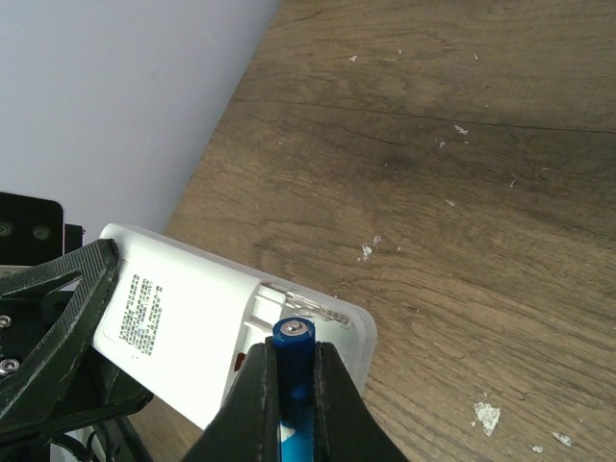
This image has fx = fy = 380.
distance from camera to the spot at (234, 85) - 66 cm.
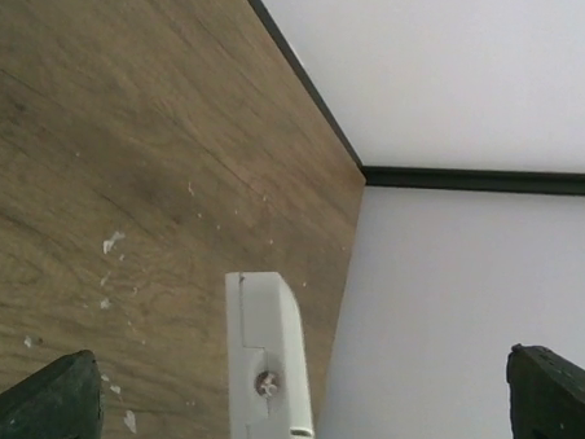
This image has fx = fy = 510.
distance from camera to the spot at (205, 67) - 46 cm.
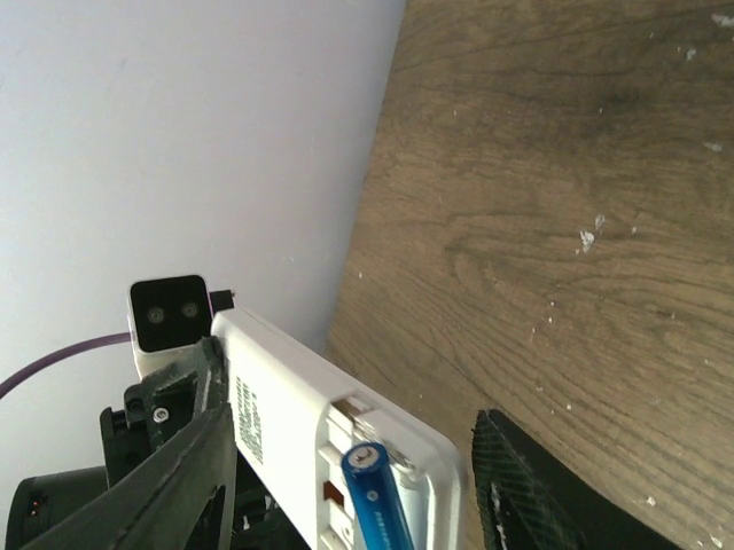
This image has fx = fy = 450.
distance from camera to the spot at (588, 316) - 30 cm.
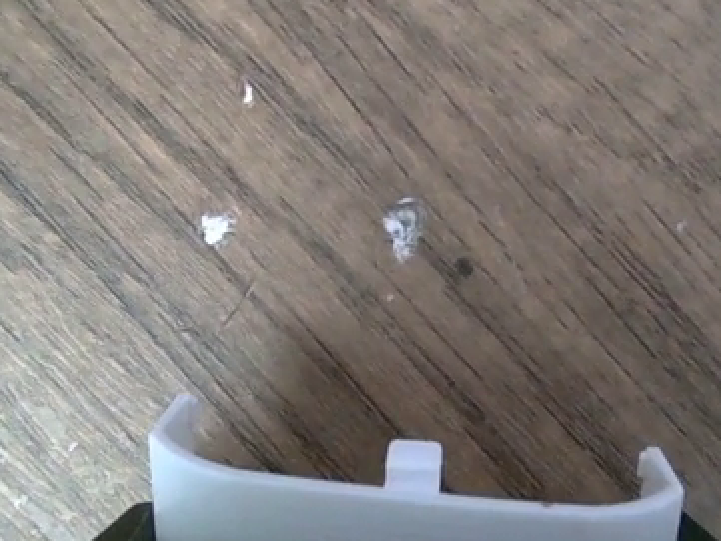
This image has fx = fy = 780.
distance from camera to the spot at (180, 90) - 10 cm.
